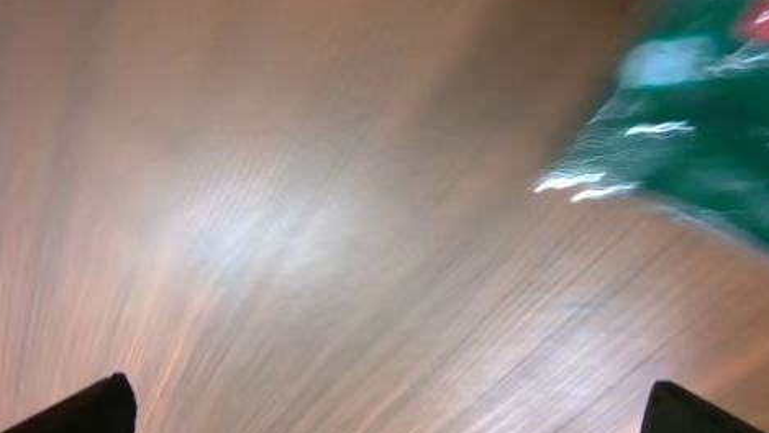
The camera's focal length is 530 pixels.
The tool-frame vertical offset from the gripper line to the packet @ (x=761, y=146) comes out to 1 cm up.
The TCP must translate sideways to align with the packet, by 14 cm right.
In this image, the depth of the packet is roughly 20 cm.
